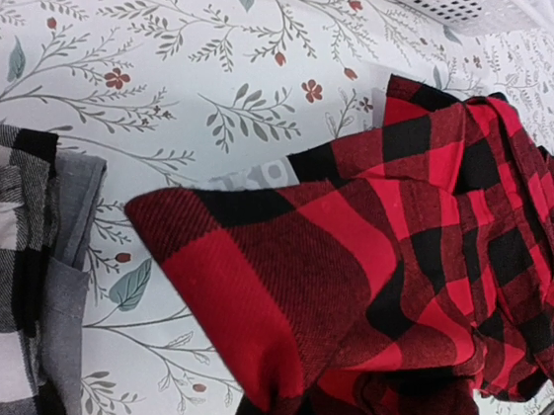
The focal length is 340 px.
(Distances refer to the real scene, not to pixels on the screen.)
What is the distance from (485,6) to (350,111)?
0.169 m

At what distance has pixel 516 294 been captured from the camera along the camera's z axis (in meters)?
0.219

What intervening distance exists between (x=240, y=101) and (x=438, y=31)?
0.239 m

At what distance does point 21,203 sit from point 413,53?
1.004ft

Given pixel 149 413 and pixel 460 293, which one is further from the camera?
pixel 460 293

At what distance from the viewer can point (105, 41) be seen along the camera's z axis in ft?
0.556

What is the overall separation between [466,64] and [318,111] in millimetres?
211

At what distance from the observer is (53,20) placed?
15.6 centimetres

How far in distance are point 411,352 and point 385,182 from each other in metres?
0.091

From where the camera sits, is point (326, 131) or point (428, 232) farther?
point (326, 131)

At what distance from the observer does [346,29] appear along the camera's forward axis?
0.780 ft

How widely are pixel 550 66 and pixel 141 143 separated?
0.645 metres

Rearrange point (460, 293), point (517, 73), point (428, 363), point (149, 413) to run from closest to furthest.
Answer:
point (428, 363) < point (149, 413) < point (460, 293) < point (517, 73)

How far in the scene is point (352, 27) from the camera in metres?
0.240

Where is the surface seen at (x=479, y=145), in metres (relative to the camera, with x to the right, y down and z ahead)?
(0.155, -0.047, 0.223)

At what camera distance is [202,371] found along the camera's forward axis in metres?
0.177

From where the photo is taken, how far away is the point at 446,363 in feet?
0.457

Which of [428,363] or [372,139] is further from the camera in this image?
[372,139]

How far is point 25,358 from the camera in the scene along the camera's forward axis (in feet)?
0.355

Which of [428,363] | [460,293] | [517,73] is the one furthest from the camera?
[517,73]

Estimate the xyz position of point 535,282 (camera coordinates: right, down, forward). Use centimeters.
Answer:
(20.9, 6.1, 21.3)

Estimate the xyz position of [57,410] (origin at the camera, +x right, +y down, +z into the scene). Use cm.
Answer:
(-10.8, 10.1, 12.1)

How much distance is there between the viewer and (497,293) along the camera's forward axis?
22.4cm
